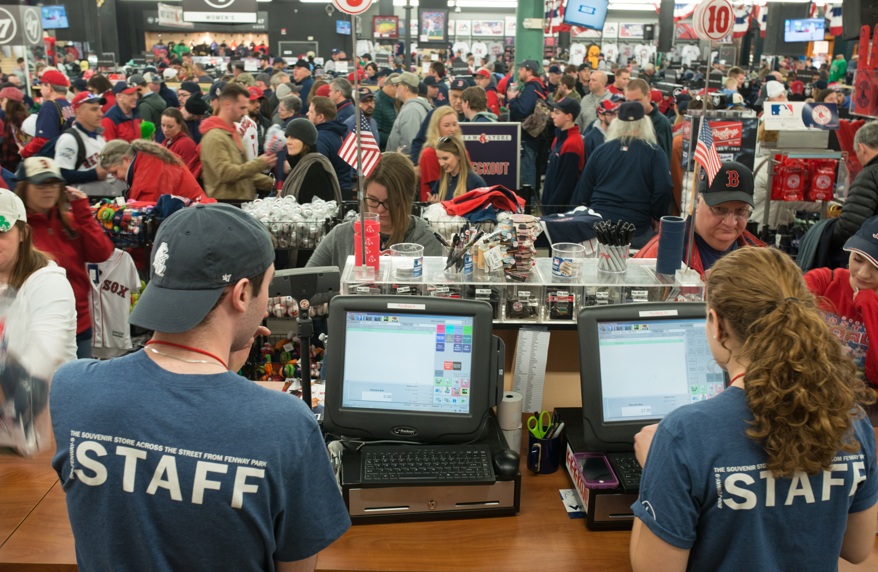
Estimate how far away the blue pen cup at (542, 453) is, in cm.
214.1
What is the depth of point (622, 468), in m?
1.95
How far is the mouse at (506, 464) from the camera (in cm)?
193.6
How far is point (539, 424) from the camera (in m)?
2.17
